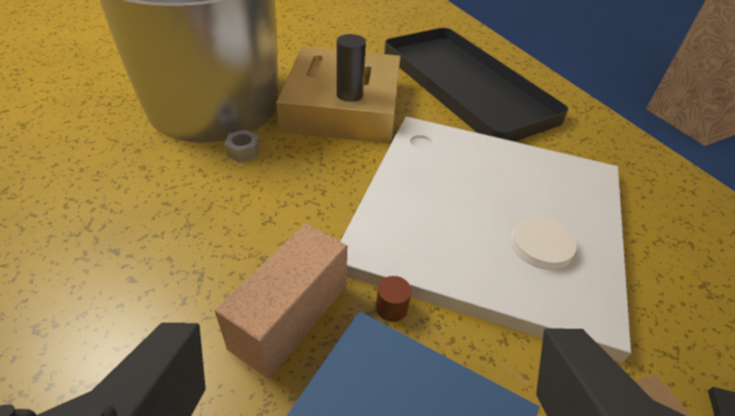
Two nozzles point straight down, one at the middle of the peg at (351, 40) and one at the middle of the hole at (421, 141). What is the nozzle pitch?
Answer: approximately 7.6cm
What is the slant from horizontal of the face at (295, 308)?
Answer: approximately 89°
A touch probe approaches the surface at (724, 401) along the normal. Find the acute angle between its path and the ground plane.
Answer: approximately 90°
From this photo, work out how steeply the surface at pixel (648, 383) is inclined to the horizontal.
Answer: approximately 9°
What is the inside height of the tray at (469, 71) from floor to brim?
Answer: approximately 1.4cm
